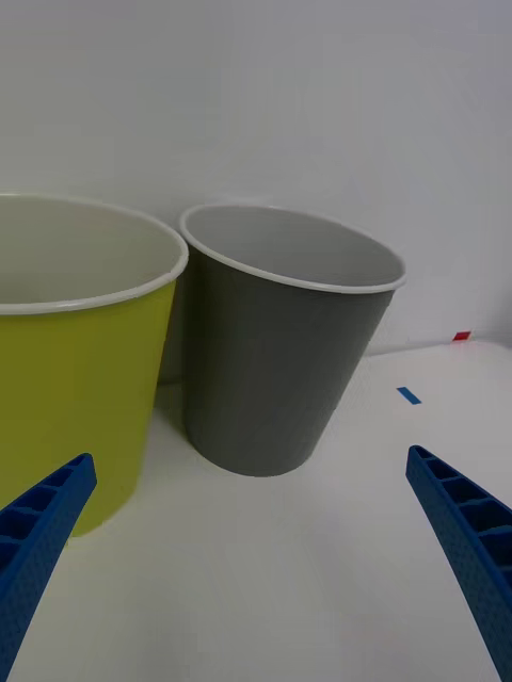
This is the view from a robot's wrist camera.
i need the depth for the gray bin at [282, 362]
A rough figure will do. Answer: ~34 cm.
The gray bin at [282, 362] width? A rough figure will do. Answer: ~17 cm.
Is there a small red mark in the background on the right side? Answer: Yes, there is.
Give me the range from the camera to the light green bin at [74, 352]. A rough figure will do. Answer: ~23 cm.
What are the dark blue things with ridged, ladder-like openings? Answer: They are the fingers of the gripper.
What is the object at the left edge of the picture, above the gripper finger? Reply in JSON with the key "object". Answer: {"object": "yellow-green bin with a white rim"}
